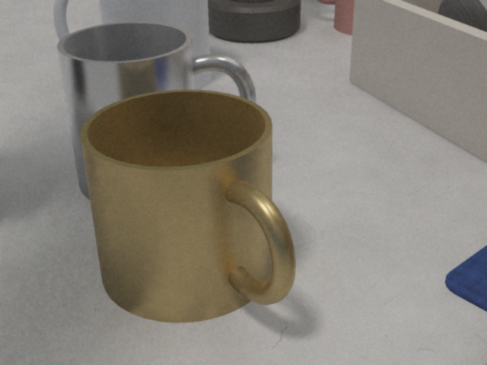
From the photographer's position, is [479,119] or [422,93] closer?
[479,119]

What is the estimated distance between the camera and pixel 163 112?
0.341 meters

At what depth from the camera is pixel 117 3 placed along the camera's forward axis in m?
0.503

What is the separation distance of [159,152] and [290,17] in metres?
0.347

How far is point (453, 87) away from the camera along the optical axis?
44.2cm

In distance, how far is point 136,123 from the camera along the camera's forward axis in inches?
13.26

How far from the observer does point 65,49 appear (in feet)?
1.253

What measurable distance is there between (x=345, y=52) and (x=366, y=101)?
11.7 cm

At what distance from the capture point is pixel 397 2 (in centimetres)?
48.5

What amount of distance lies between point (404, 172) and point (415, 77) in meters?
0.090

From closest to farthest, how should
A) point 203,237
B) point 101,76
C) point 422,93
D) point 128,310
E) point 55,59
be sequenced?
point 203,237 < point 128,310 < point 101,76 < point 422,93 < point 55,59

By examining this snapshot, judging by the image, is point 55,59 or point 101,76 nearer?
point 101,76

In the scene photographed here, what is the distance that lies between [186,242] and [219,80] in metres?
0.306

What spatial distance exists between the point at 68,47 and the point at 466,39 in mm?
244

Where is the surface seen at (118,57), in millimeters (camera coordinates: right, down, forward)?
(-78, -78, 417)

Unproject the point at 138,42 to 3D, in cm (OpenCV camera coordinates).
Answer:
(-6.5, -8.7, 41.5)

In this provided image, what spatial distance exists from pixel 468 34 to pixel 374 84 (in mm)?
113

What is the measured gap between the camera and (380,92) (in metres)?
0.521

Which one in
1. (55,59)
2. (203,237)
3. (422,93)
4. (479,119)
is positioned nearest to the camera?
(203,237)

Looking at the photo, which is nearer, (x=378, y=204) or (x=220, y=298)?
(x=220, y=298)

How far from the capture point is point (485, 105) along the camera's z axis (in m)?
0.420

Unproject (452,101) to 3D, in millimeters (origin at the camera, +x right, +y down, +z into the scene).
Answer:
(140, -54, 447)

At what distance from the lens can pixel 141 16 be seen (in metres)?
0.502
